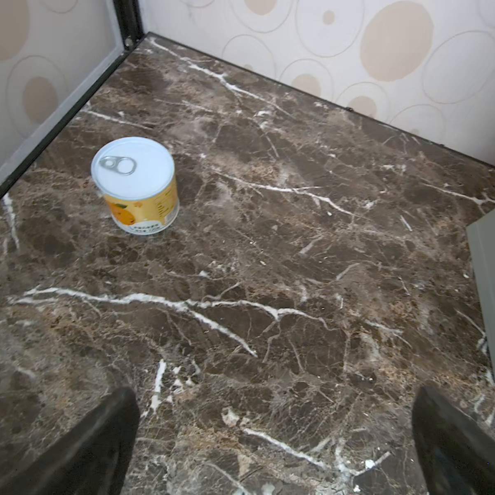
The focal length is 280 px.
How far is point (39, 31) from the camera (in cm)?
35.1
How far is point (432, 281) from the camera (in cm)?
37.0
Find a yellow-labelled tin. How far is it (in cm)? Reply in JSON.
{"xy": [132, 163], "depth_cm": 27.9}
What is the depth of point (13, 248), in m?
0.279
